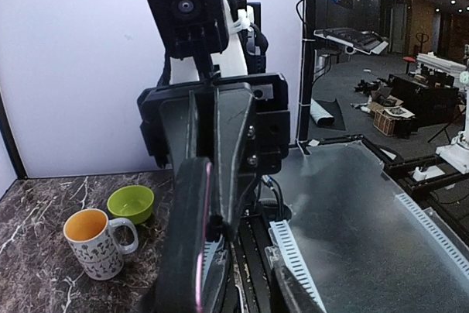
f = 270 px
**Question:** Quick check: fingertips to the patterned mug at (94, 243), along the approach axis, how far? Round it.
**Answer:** about 22 cm

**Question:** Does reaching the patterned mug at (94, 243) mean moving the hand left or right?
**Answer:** left

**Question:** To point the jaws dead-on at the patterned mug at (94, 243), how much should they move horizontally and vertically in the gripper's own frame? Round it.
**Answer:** left 21 cm, then down 23 cm

